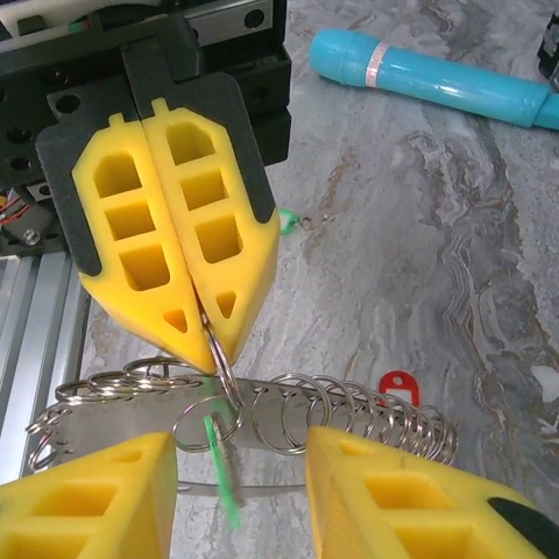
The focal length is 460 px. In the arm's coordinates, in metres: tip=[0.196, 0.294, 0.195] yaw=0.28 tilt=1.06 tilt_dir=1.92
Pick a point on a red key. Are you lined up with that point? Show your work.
Red key: at (397, 384)
Spot straight below the gripper: (287, 539)
Gap right in the image ≈ 0.073 m
Gap up in the image ≈ 0.079 m
Image right, in the arm's axes = (cos(yaw), sin(yaw)) = (cos(0.28), sin(0.28)) = (0.961, 0.276)
Image up, in the arm's axes = (-sin(yaw), cos(yaw)) = (-0.276, 0.961)
Move = gap right × image right + gap up × image up = 0.073 × (0.961, 0.276) + 0.079 × (-0.276, 0.961) = (0.048, 0.096) m
Goal = tip + move = (0.196, 0.294) + (0.048, 0.096) = (0.244, 0.390) m
Distance to move = √(0.048² + 0.096²) = 0.107 m
Lined up (within 0.02 m)? 0.107 ≥ 0.02, so no
